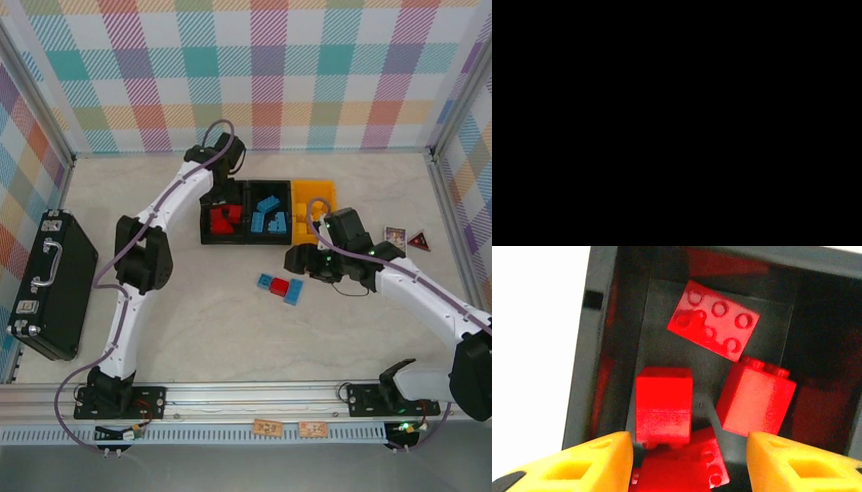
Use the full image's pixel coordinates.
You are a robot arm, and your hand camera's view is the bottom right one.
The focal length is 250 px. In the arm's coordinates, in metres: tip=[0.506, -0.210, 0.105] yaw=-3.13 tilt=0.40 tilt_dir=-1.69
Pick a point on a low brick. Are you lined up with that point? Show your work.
Low brick: pixel (679, 471)
Where the gripper would land: (684, 412)
Gap right in the image ≈ -0.003 m
Gap up in the image ≈ -0.029 m
Image right, in the arm's axes = (cos(yaw), sin(yaw)) = (cos(-3.13), sin(-3.13)) = (-1.000, -0.012)
Image up, in the arm's axes = (-sin(yaw), cos(yaw)) = (0.012, -1.000)
Move = gap right × image right + gap up × image up = -0.003 × (-1.000, -0.012) + (-0.029) × (0.012, -1.000) = (0.003, 0.029) m
New position = tip + move = (0.506, -0.210) + (0.003, 0.029) = (0.509, -0.181) m
Length of the move = √(0.003² + 0.029²) = 0.029 m
Lined up (within 0.02 m)? 0.029 ≥ 0.02, so no
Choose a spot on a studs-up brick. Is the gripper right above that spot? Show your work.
Studs-up brick: pixel (713, 320)
Where the gripper would land: (684, 412)
Gap right in the image ≈ 0.017 m
Gap up in the image ≈ 0.051 m
Image right, in the arm's axes = (cos(yaw), sin(yaw)) = (cos(-3.13), sin(-3.13)) = (-1.000, -0.012)
Image up, in the arm's axes = (-sin(yaw), cos(yaw)) = (0.012, -1.000)
Move = gap right × image right + gap up × image up = 0.017 × (-1.000, -0.012) + 0.051 × (0.012, -1.000) = (-0.016, -0.051) m
New position = tip + move = (0.506, -0.210) + (-0.016, -0.051) = (0.490, -0.261) m
Length of the move = √((-0.016)² + (-0.051)²) = 0.053 m
Lined up (within 0.02 m)? 0.053 ≥ 0.02, so no
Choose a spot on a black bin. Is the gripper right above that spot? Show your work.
Black bin: pixel (592, 359)
Where the gripper would land: (684, 412)
Gap right in the image ≈ -0.036 m
Gap up in the image ≈ 0.033 m
Image right, in the arm's axes = (cos(yaw), sin(yaw)) = (cos(-3.13), sin(-3.13)) = (-1.000, -0.012)
Image up, in the arm's axes = (-sin(yaw), cos(yaw)) = (0.012, -1.000)
Move = gap right × image right + gap up × image up = -0.036 × (-1.000, -0.012) + 0.033 × (0.012, -1.000) = (0.036, -0.033) m
New position = tip + move = (0.506, -0.210) + (0.036, -0.033) = (0.542, -0.243) m
Length of the move = √(0.036² + (-0.033)²) = 0.049 m
Lined up (within 0.02 m)? 0.049 ≥ 0.02, so no
